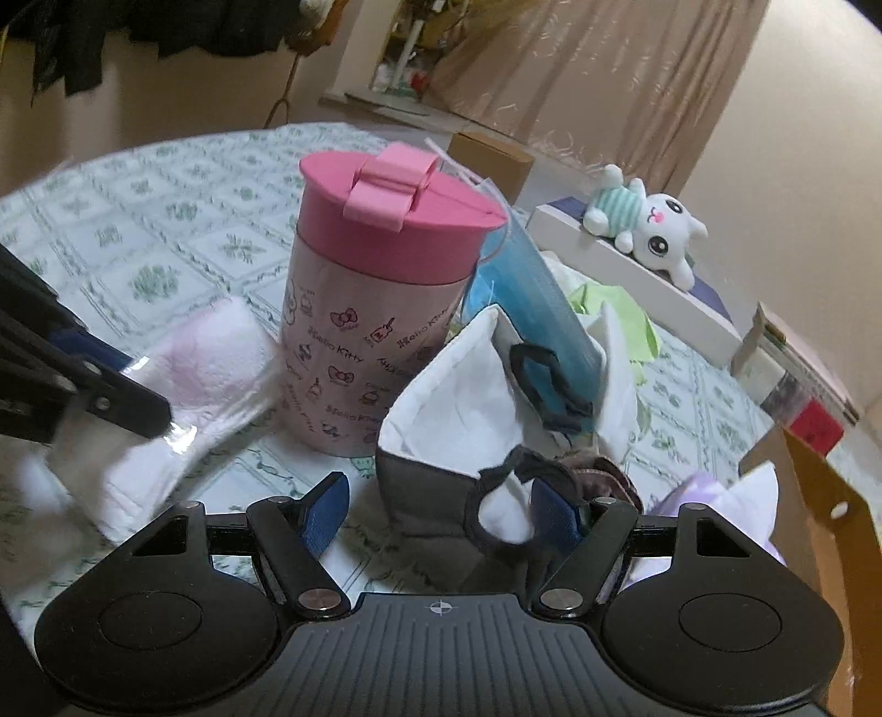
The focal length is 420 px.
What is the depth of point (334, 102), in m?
1.45
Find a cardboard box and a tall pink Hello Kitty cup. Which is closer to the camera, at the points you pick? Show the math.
Cardboard box: pixel (491, 158), depth ≈ 57.1 cm
Tall pink Hello Kitty cup: pixel (390, 233), depth ≈ 13.7 cm
Compare the depths: 13.7 < 57.1
Closer to the camera: tall pink Hello Kitty cup
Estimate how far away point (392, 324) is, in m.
0.17
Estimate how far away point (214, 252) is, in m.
0.30
